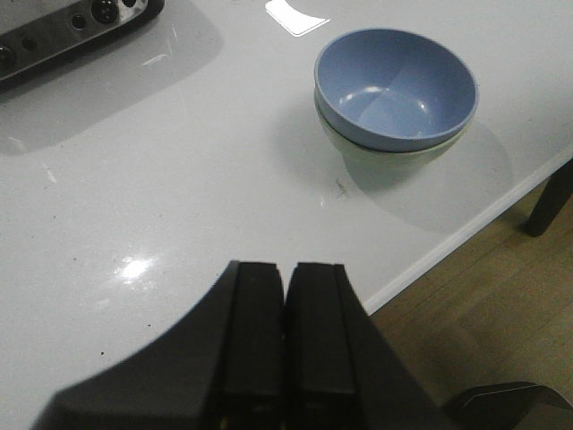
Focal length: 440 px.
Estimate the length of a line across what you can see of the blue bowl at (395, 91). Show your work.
True size ≈ 13.1 cm
Edge pixels: (316, 90), (476, 90)
Size in the image = 476 - 316 = 160 px
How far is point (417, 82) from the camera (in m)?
0.410
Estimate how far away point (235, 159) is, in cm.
41.6
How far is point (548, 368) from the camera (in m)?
1.002
